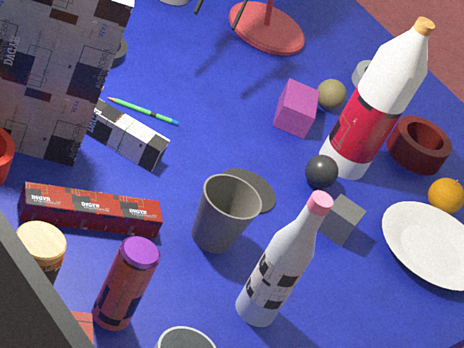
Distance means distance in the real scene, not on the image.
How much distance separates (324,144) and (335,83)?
153 millimetres

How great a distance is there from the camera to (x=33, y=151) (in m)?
1.500

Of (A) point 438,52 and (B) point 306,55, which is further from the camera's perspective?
(A) point 438,52

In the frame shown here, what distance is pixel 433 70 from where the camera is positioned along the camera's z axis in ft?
11.953

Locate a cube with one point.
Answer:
[341, 220]

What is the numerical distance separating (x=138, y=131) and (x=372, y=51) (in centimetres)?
73.9

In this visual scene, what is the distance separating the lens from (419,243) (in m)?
1.702

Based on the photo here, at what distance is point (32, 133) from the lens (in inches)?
58.21

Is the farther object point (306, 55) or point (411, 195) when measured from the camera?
point (306, 55)

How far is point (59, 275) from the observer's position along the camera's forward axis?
4.460ft

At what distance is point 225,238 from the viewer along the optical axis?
4.838 feet

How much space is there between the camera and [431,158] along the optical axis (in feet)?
6.018

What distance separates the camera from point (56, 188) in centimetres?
142.6

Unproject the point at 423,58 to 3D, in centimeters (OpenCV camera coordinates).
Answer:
(30.5, -18.5, 162.3)

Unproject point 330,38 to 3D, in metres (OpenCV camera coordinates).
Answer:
(0.204, -0.282, 2.103)

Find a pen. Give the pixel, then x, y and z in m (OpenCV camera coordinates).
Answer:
[144,111], at (-0.144, -0.104, 1.678)

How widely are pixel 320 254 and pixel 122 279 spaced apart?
433 millimetres

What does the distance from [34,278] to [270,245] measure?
0.472 metres

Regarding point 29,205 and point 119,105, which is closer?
point 29,205
